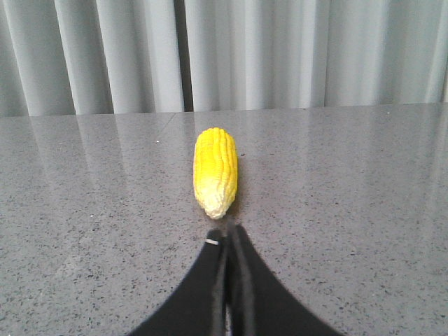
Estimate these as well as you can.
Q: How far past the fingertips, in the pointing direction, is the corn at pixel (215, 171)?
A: approx. 20.5 centimetres
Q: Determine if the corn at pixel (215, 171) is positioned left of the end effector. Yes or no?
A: yes
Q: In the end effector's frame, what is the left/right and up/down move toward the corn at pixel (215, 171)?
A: left: 1.0 centimetres, down: 5.5 centimetres
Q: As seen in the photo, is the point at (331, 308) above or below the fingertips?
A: below
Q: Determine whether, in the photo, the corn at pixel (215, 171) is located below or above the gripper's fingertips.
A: above
